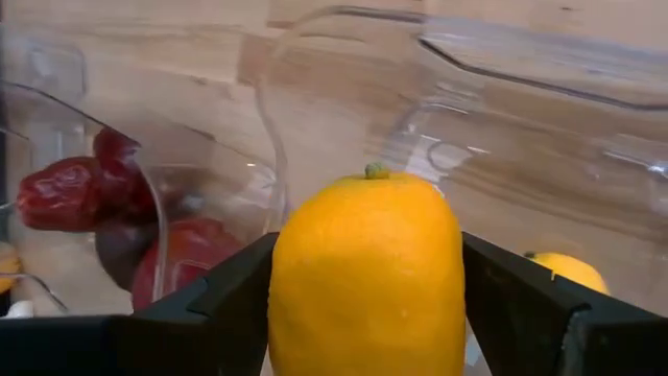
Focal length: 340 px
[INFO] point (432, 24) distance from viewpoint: 0.19 metres.
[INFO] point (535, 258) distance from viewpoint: 0.15 metres.
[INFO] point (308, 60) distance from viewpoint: 0.23 metres.
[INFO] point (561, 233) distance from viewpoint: 0.17 metres.
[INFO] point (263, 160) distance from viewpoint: 0.26 metres.
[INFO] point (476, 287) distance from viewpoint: 0.09 metres.
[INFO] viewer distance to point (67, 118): 0.41 metres.
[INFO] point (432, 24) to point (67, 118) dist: 0.44 metres.
